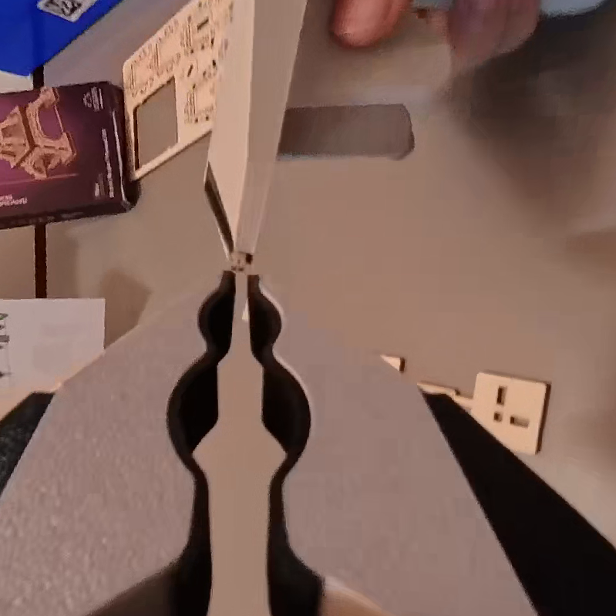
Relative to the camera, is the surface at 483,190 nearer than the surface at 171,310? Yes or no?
No

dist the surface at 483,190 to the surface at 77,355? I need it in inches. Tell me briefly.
The distance is about 10.5 inches.

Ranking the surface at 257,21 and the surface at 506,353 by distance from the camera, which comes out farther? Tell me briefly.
It's the surface at 506,353.

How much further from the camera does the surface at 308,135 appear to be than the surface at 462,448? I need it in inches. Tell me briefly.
Close to 3.8 inches.

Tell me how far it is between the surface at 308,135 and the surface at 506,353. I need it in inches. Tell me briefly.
I get 4.4 inches.

